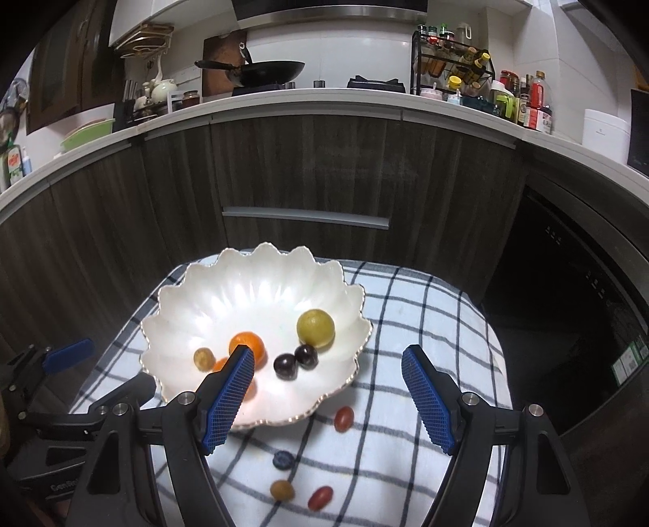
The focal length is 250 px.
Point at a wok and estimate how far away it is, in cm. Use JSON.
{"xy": [271, 72], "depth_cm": 65.9}
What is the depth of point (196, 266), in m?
0.342
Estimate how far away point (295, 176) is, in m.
0.708
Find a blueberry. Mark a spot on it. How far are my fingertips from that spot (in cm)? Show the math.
Where the fingertips would meet: pixel (329, 349), depth ≈ 12.9 cm
Blueberry: pixel (305, 354), depth ≈ 27.7 cm
Forward = object depth - fingertip depth = 27.7 - 12.9 = 14.8 cm
Right of the fingertips ≈ -2.7 cm
Down from the fingertips ≈ 4.8 cm
Straight-line distance = sqrt(forward^2 + right^2 + down^2) = sqrt(14.8^2 + (-2.7)^2 + 4.8^2) = 15.8 cm
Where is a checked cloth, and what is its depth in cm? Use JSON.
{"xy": [384, 469], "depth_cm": 19.1}
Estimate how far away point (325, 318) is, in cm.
29.4
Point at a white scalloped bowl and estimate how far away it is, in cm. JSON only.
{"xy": [260, 291], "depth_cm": 38.1}
